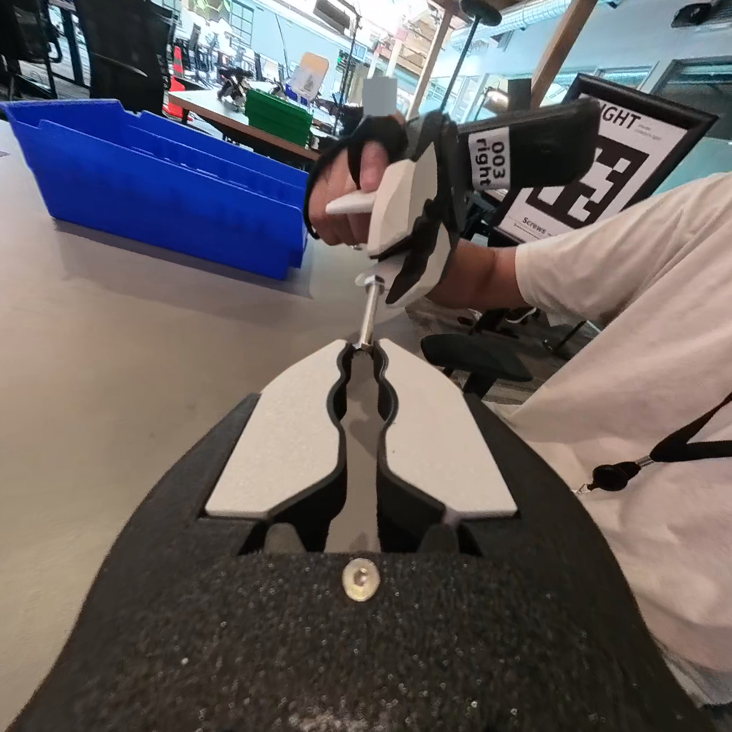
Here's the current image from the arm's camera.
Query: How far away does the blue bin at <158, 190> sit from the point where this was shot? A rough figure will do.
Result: Around 13 inches.
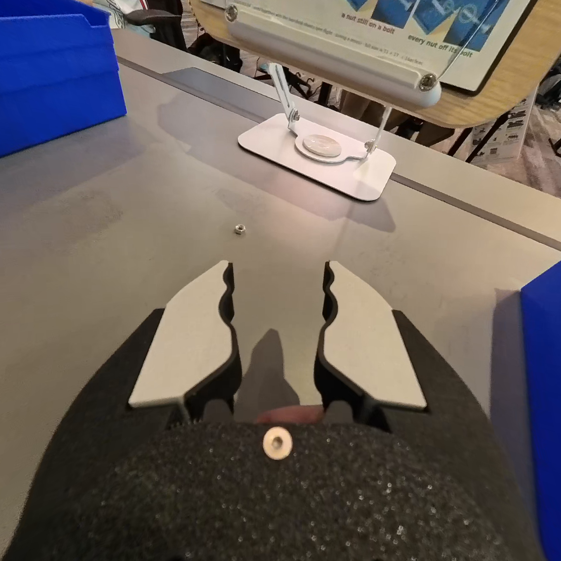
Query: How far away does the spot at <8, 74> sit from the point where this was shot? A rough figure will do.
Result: Around 9 inches.
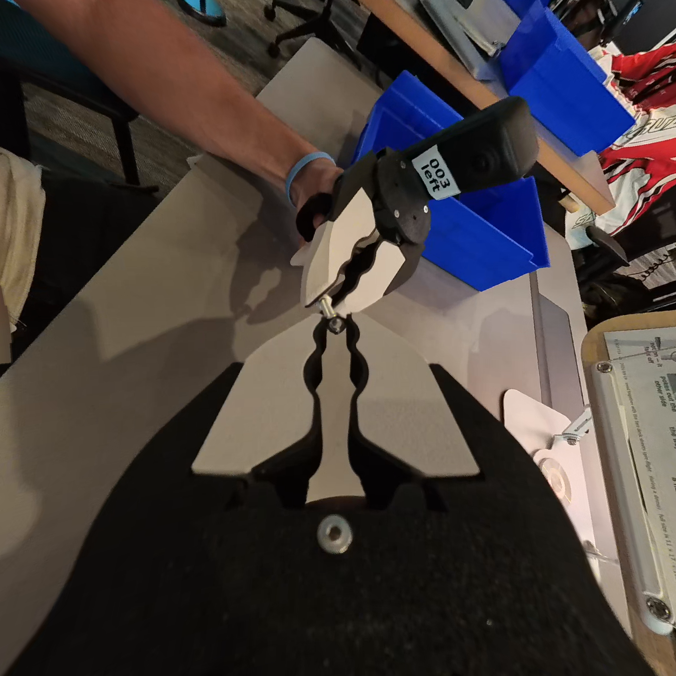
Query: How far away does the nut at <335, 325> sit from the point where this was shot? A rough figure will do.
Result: Around 6 inches.
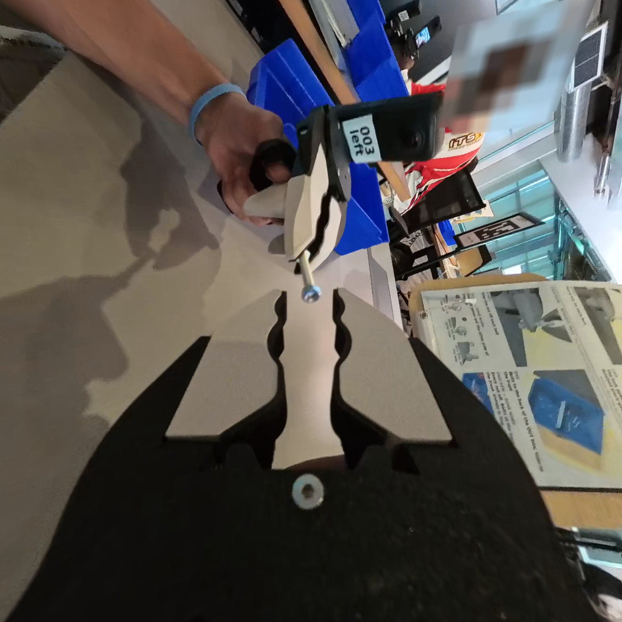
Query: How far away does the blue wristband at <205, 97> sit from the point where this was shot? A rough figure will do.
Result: Around 9 inches.
